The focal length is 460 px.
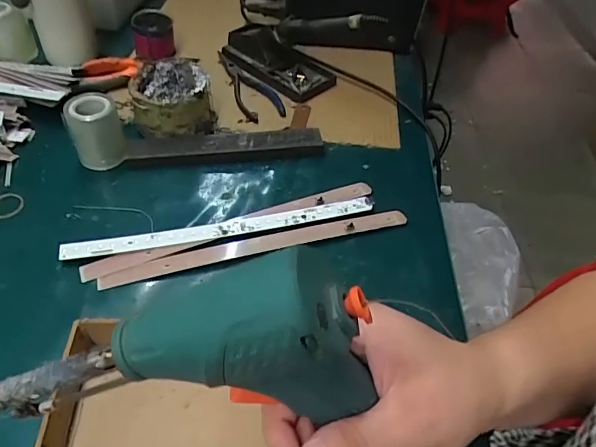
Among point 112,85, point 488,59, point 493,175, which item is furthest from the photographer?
point 488,59

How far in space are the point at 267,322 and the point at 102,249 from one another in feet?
0.95

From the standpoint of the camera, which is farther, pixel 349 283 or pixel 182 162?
pixel 182 162

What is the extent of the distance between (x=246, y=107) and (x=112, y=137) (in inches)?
6.82

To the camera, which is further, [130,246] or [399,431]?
[130,246]

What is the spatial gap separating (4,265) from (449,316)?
0.38m

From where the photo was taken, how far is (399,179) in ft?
1.63

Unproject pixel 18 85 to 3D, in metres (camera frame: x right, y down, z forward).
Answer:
(-0.326, -0.161, 0.521)

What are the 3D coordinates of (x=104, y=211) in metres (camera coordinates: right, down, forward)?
(-0.187, -0.012, 0.439)

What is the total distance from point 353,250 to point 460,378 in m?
0.21

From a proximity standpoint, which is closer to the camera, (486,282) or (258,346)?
(258,346)

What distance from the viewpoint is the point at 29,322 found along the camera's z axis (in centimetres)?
34.9

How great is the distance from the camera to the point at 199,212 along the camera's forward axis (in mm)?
451

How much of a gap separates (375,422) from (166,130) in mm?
388

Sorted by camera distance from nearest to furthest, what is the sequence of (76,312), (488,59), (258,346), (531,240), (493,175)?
(258,346) < (76,312) < (531,240) < (493,175) < (488,59)

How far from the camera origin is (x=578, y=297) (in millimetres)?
348

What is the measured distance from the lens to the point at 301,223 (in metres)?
0.43

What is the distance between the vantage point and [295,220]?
1.426 ft

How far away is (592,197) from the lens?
64.71 inches

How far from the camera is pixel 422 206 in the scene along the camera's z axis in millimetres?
468

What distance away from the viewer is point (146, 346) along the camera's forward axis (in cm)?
17.7

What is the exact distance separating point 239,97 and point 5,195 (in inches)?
11.35

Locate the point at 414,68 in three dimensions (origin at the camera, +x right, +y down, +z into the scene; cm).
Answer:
(17.1, -22.8, 69.2)
